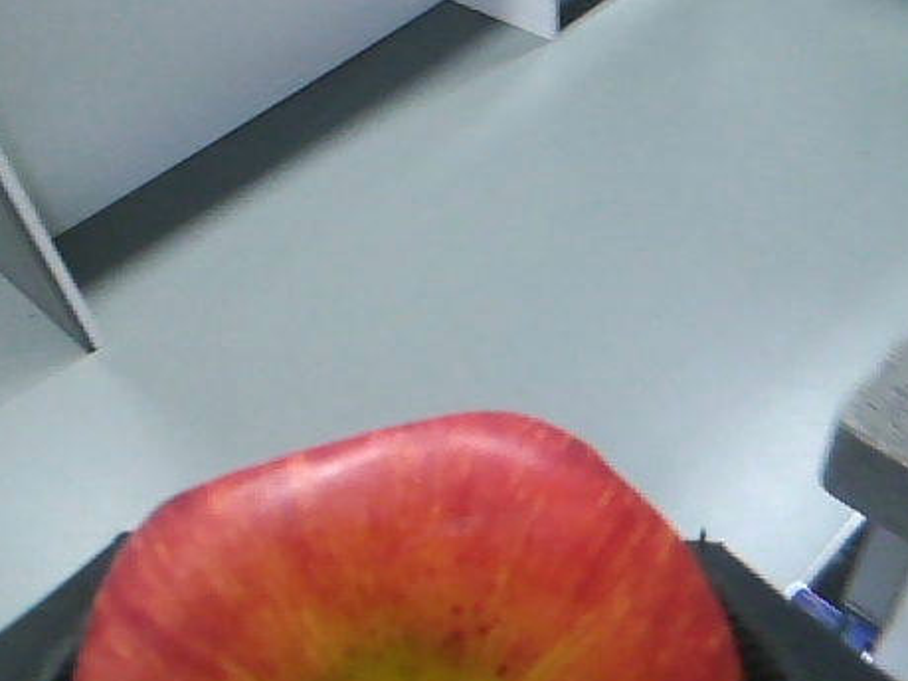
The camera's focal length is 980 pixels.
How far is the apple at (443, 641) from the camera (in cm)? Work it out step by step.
Actual size ~ 5.7 cm
Endpoints: (84, 641), (732, 641)
Size in pixels = 732 - 84 = 648 px
Depth = focal length * actual size / size in pixels = 980 * 5.7 / 648 = 8.6 cm
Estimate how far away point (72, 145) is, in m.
1.76
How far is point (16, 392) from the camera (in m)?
1.57
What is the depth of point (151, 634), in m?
0.08
